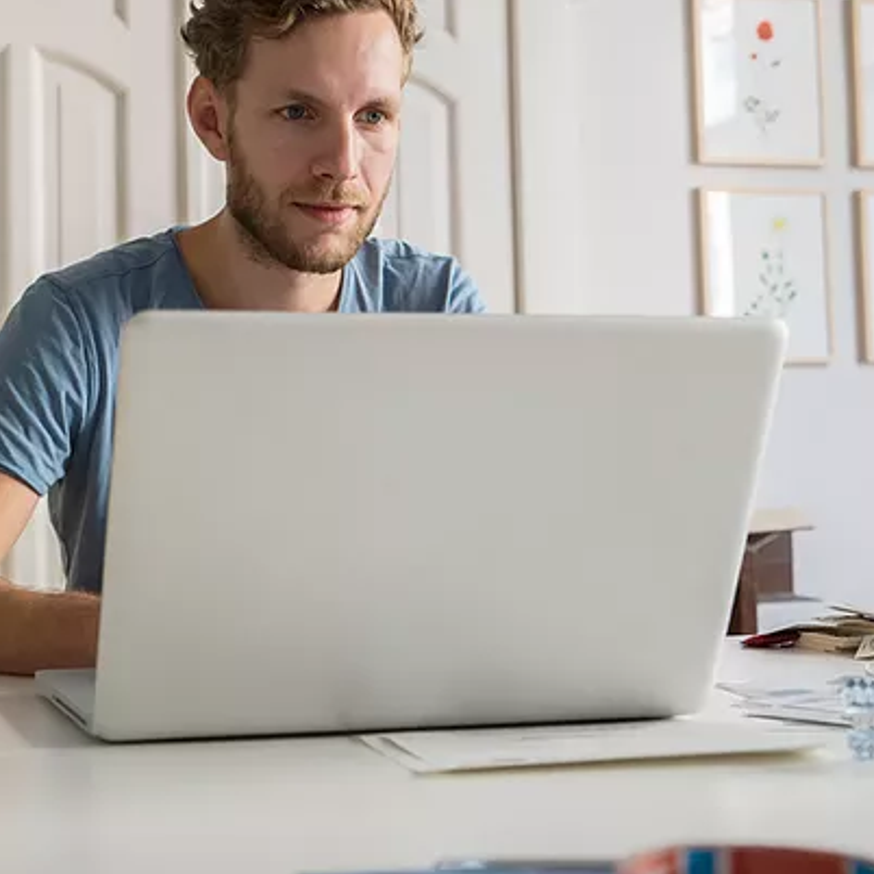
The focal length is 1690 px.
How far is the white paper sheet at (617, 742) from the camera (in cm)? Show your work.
Endpoints: (383, 754), (815, 733)
Actual size ≈ 25.1 cm
Size in pixels = √((815 − 383)² + (754 − 733)²) = 433 px
Depth = focal length × actual size / size in pixels = 1690 × 25.1 / 433 = 98.0 cm
